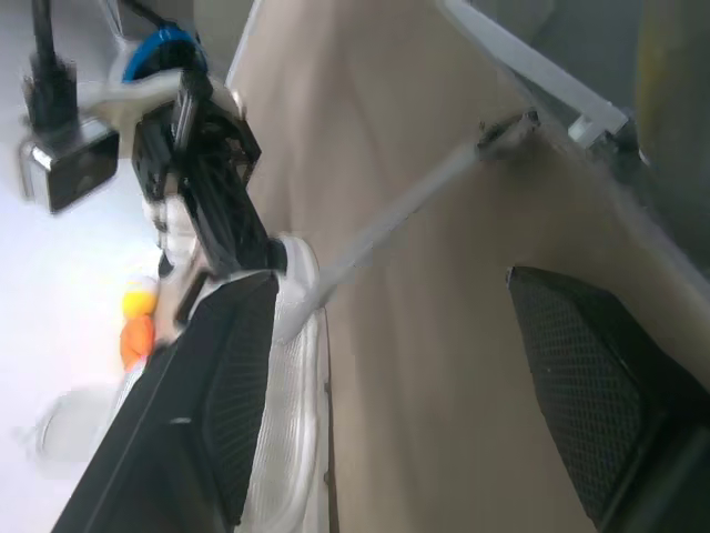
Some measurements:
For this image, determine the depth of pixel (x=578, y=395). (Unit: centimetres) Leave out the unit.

7.1

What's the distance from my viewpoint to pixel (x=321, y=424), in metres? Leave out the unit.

0.165

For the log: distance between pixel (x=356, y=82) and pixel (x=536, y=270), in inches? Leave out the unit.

7.2

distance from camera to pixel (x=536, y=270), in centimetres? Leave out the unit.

9.0

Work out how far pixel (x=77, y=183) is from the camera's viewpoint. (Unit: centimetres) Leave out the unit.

19.7

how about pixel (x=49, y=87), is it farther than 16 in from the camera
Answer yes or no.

No

